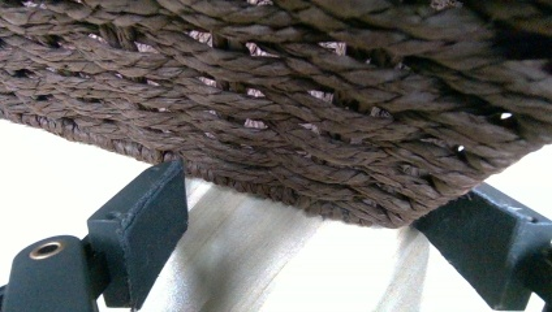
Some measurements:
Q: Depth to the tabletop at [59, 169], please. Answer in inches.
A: 5.0
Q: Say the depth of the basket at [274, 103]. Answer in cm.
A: 7.7
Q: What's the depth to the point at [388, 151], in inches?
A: 3.0
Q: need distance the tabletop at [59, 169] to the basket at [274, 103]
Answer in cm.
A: 11.3
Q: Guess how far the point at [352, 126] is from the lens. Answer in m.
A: 0.073
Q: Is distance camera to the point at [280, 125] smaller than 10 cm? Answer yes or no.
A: yes
